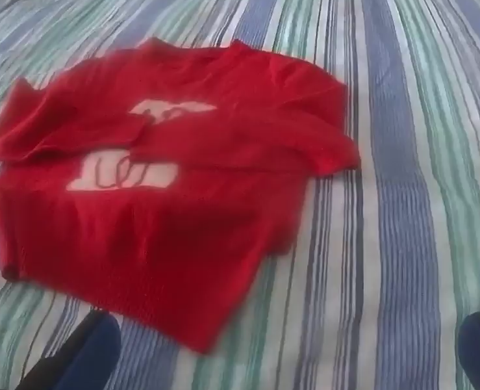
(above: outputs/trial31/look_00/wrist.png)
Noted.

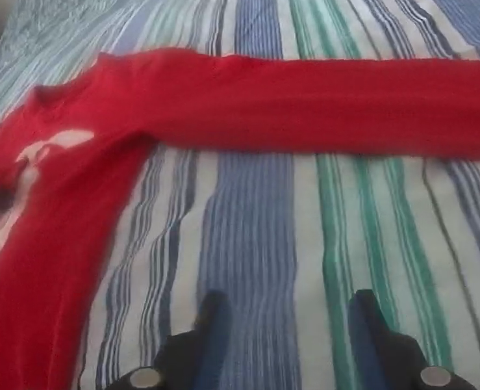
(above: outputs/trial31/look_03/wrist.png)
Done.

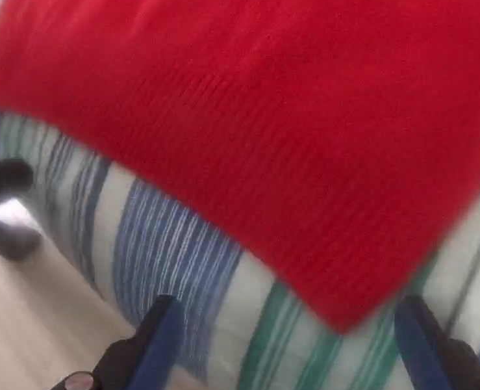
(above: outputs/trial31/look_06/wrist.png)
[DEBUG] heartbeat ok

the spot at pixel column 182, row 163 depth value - 14.3 cm
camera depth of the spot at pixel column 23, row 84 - 20.4 cm
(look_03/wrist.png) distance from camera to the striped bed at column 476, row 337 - 13.5 cm
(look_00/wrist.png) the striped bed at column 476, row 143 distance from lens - 40.0 cm
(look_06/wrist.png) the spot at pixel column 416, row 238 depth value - 11.0 cm
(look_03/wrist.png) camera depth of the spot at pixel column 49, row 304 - 23.5 cm
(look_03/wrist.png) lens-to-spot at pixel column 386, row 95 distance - 25.1 cm
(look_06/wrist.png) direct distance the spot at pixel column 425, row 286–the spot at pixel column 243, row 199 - 6.4 cm
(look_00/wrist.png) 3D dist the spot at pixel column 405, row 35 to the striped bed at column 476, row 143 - 24.6 cm
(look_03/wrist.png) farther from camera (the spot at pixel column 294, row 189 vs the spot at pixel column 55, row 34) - the spot at pixel column 55, row 34
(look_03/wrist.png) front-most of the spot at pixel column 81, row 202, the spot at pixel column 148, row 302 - the spot at pixel column 148, row 302
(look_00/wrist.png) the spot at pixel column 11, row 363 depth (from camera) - 27.7 cm
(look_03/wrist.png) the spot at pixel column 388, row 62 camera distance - 28.0 cm
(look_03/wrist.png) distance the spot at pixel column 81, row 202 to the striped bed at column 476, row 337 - 28.0 cm
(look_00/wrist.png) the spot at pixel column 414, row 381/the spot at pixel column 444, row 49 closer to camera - the spot at pixel column 414, row 381
